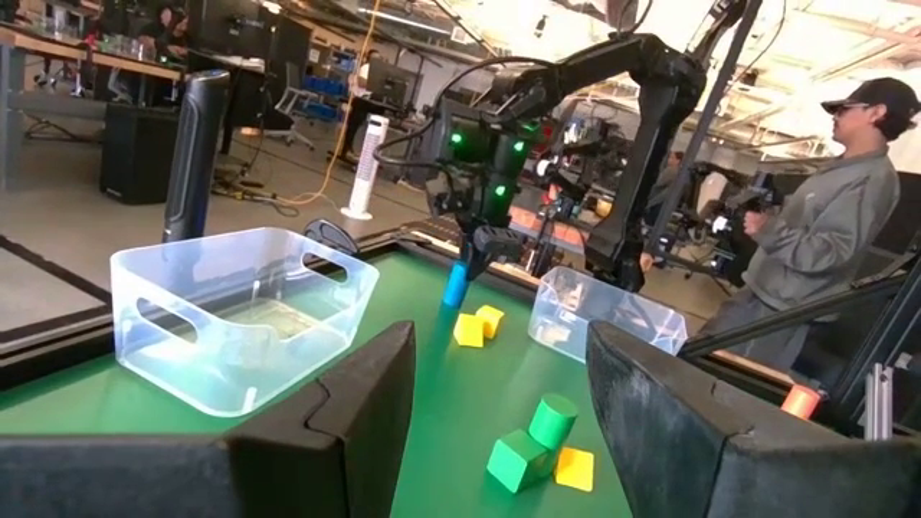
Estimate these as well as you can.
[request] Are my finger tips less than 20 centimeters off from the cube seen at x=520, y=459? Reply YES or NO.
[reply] NO
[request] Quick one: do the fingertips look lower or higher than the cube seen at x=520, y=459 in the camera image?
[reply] higher
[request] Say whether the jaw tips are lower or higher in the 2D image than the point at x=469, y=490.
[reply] higher
